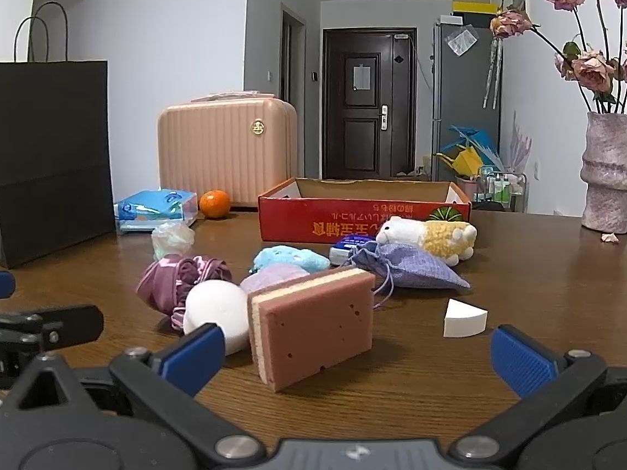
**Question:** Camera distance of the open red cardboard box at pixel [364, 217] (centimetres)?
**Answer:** 61.8 centimetres

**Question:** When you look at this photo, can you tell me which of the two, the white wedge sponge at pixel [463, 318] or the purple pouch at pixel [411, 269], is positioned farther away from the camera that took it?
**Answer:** the purple pouch

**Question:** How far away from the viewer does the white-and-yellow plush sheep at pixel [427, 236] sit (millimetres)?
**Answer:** 517 millimetres

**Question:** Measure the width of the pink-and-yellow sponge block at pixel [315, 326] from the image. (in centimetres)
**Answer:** 10.2 centimetres

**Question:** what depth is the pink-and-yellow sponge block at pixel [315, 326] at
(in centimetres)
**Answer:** 29.2 centimetres

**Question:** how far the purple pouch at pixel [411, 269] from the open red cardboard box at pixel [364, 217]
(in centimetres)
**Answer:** 19.0 centimetres

